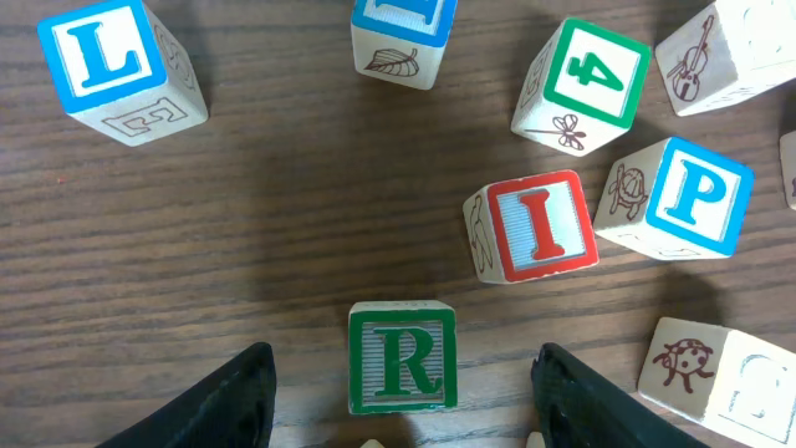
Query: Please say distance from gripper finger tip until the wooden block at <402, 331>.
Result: It measures 1.7 cm.
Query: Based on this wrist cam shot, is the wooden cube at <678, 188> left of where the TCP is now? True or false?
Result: false
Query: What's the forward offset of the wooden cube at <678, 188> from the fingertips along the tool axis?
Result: 4.4 cm.
